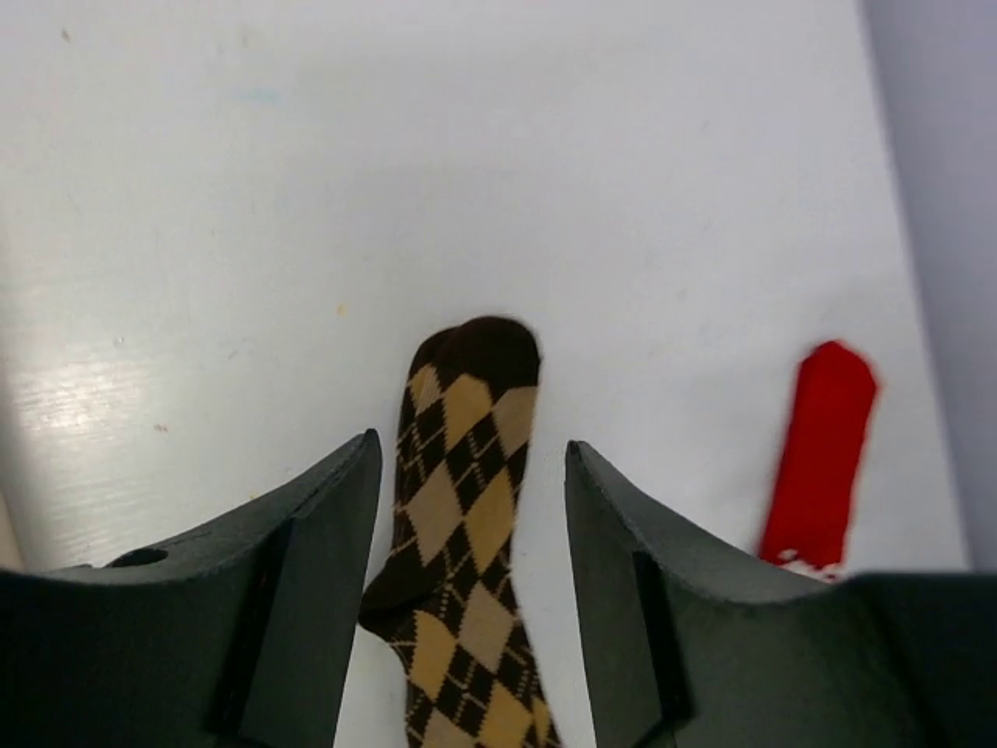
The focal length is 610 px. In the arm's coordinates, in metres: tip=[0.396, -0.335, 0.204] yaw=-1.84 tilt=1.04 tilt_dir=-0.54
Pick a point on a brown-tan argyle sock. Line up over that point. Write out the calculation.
Brown-tan argyle sock: at (441, 600)
Spot straight below the gripper: (333, 440)
Gap right in the image ≈ 0.059 m
Gap up in the image ≈ -0.086 m
Image right, in the arm's axes = (cos(yaw), sin(yaw)) = (cos(-1.84), sin(-1.84)) = (-0.266, -0.964)
Image up, in the arm's axes = (-sin(yaw), cos(yaw)) = (0.964, -0.266)
Move = gap right × image right + gap up × image up = 0.059 × (-0.266, -0.964) + (-0.086) × (0.964, -0.266) = (-0.099, -0.034) m
New position = tip + move = (0.396, -0.335) + (-0.099, -0.034) = (0.297, -0.369) m
Distance to move = √((-0.099)² + (-0.034)²) = 0.105 m
Already lined up (within 0.02 m)? 0.105 ≥ 0.02, so no
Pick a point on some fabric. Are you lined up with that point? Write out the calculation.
Fabric: at (835, 382)
Spot straight below the gripper: (333, 440)
Gap right in the image ≈ 0.385 m
Gap up in the image ≈ 0.049 m
Image right, in the arm's axes = (cos(yaw), sin(yaw)) = (cos(-1.84), sin(-1.84)) = (-0.266, -0.964)
Image up, in the arm's axes = (-sin(yaw), cos(yaw)) = (0.964, -0.266)
Move = gap right × image right + gap up × image up = 0.385 × (-0.266, -0.964) + 0.049 × (0.964, -0.266) = (-0.055, -0.384) m
New position = tip + move = (0.396, -0.335) + (-0.055, -0.384) = (0.341, -0.719) m
Distance to move = √((-0.055)² + (-0.384)²) = 0.388 m
Lined up (within 0.02 m)? 0.388 ≥ 0.02, so no
